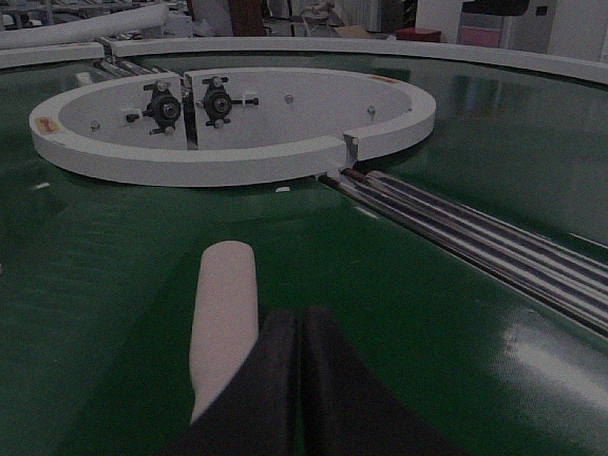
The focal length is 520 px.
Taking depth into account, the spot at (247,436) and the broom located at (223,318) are 24cm apart.
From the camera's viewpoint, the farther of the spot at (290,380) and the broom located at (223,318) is the broom located at (223,318).
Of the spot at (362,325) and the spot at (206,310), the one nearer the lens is the spot at (206,310).
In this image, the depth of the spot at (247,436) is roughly 7cm.
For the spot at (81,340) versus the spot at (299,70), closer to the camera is the spot at (81,340).
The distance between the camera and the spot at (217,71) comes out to 111cm.
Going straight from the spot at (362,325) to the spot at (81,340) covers 20cm.
